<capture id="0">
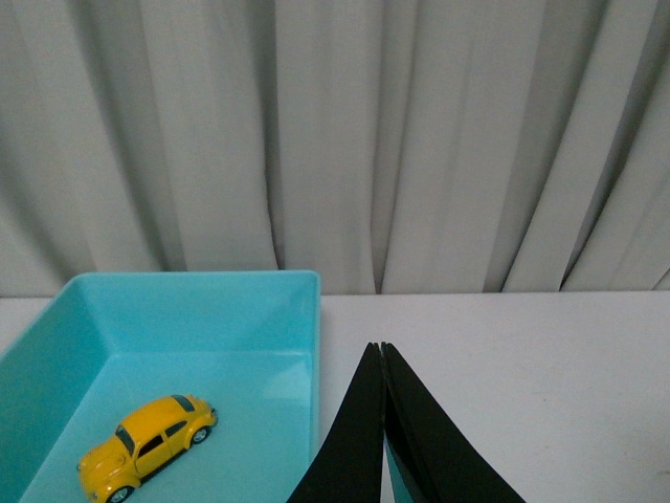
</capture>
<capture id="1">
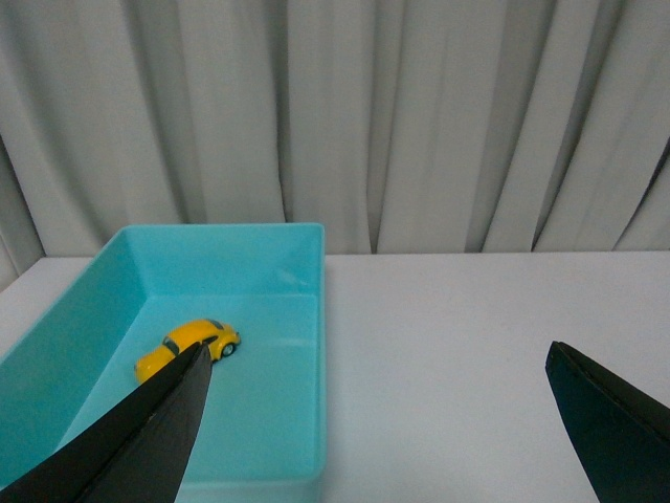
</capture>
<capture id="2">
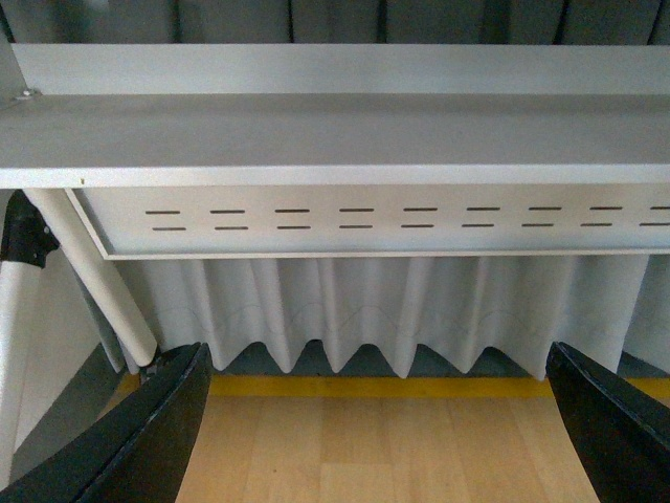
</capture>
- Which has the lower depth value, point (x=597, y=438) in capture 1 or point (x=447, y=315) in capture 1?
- Point (x=597, y=438) in capture 1
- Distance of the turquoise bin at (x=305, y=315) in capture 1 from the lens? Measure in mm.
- 499 mm
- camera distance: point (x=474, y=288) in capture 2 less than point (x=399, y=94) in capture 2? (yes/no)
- No
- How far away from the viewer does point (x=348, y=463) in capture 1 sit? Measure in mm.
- 347 mm
